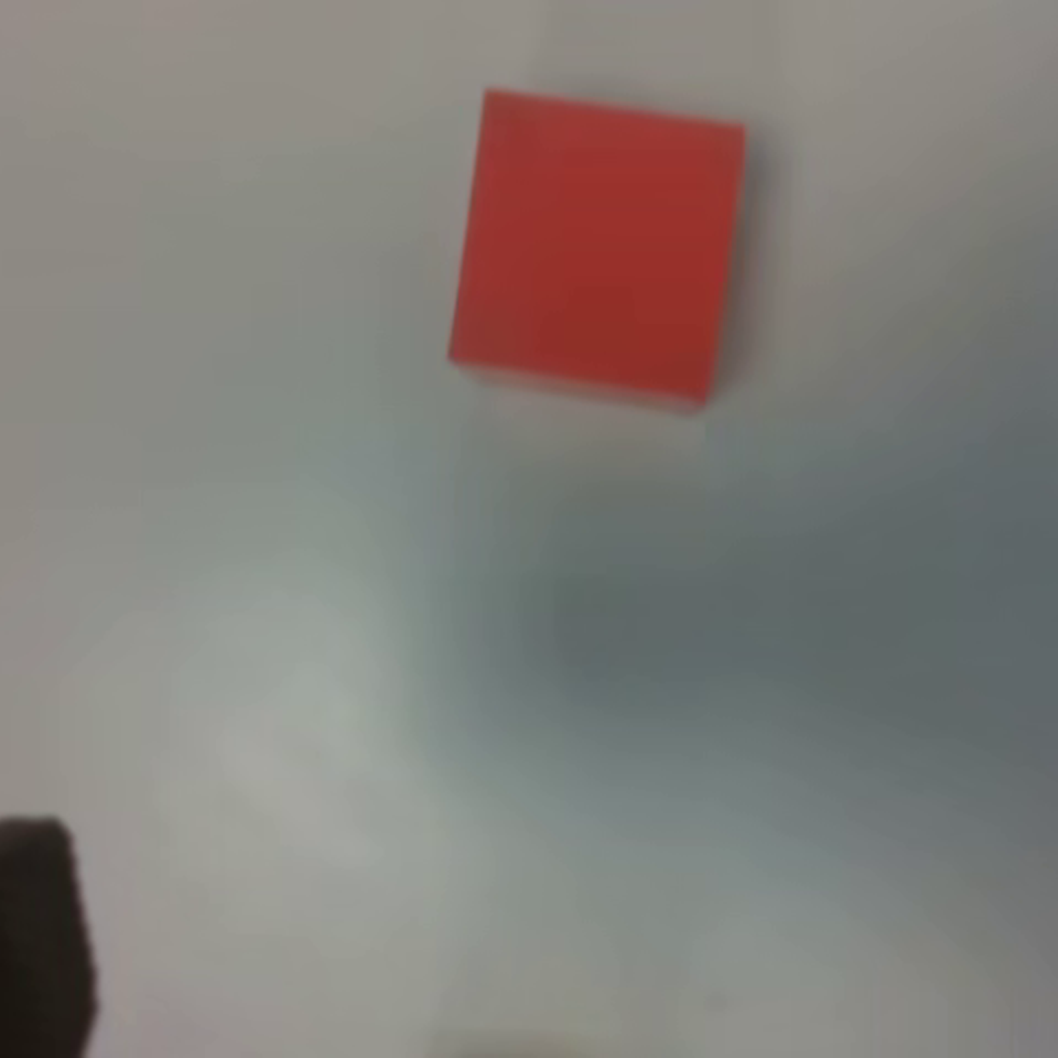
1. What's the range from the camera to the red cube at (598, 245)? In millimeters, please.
193
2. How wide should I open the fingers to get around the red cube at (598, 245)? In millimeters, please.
38
